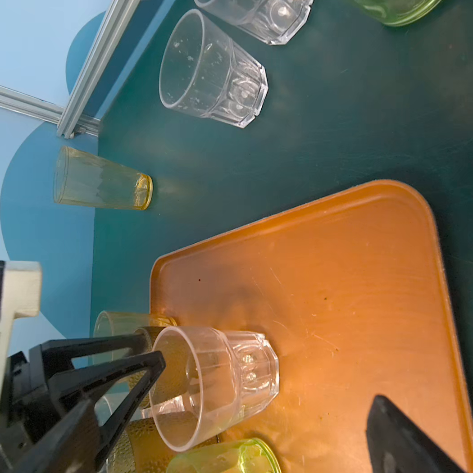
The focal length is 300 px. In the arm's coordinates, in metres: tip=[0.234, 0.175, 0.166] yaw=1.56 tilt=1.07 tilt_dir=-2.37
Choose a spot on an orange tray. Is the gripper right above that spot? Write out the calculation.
Orange tray: pixel (329, 276)
Where the gripper would land: (417, 362)
Offset right in the image ~ -0.056 m
Offset up in the image ~ 0.054 m
Image right, in the arm's axes = (cos(yaw), sin(yaw)) = (cos(1.56), sin(1.56)) = (0.011, 1.000)
Image up, in the arm's axes = (-sin(yaw), cos(yaw)) = (-1.000, 0.011)
Move = offset right * image right + offset up * image up = -0.056 * (0.011, 1.000) + 0.054 * (-1.000, 0.011) = (-0.055, -0.055) m
Target = tip + move = (0.234, 0.175) + (-0.055, -0.055) = (0.179, 0.120) m
Length of the move = sqrt((-0.055)**2 + (-0.055)**2) = 0.078 m
Lined up (within 0.02 m)? 0.078 >= 0.02, so no
